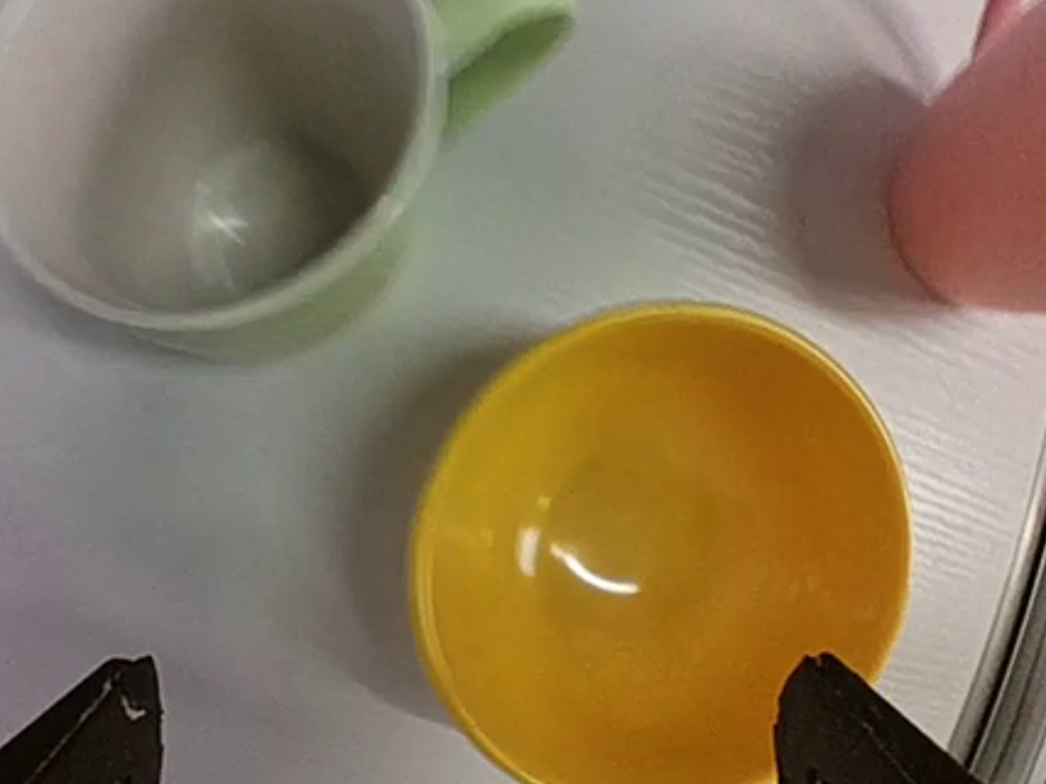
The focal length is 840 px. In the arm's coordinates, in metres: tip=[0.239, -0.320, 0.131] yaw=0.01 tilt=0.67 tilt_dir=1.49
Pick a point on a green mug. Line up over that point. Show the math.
Green mug: at (214, 118)
Going straight down, the gripper lands at: (447, 626)
Offset right in the image ≈ -0.061 m
Offset up in the image ≈ 0.118 m
Image right, in the arm's axes = (cos(yaw), sin(yaw)) = (cos(0.01), sin(0.01)) = (1.000, 0.010)
Image up, in the arm's axes = (-sin(yaw), cos(yaw)) = (-0.010, 1.000)
Move = offset right × image right + offset up × image up = -0.061 × (1.000, 0.010) + 0.118 × (-0.010, 1.000) = (-0.062, 0.117) m
New position = tip + move = (0.239, -0.320) + (-0.062, 0.117) = (0.177, -0.203) m
Distance to move = √((-0.062)² + 0.117²) = 0.132 m
Already lined up (within 0.02 m)? 0.132 ≥ 0.02, so no
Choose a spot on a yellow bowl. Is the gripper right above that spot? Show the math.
Yellow bowl: at (662, 547)
Going straight down, the gripper lands at: (447, 626)
Offset right in the image ≈ 0.057 m
Offset up in the image ≈ 0.011 m
Image right, in the arm's axes = (cos(yaw), sin(yaw)) = (cos(0.01), sin(0.01)) = (1.000, 0.010)
Image up, in the arm's axes = (-sin(yaw), cos(yaw)) = (-0.010, 1.000)
Move = offset right × image right + offset up × image up = 0.057 × (1.000, 0.010) + 0.011 × (-0.010, 1.000) = (0.057, 0.012) m
New position = tip + move = (0.239, -0.320) + (0.057, 0.012) = (0.296, -0.308) m
Distance to move = √(0.057² + 0.012²) = 0.058 m
Lined up (within 0.02 m)? 0.058 ≥ 0.02, so no
